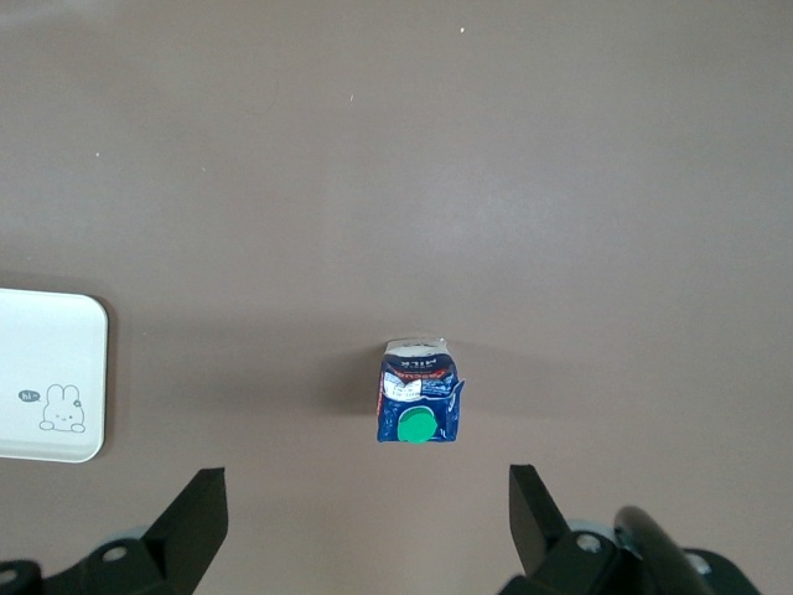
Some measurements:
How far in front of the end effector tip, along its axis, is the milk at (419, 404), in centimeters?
Close to 24.8 centimeters.

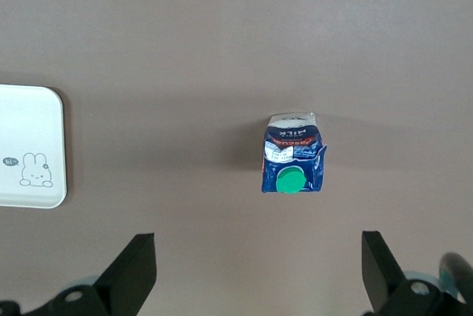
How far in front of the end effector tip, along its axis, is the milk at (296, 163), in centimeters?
Close to 23.8 centimeters.

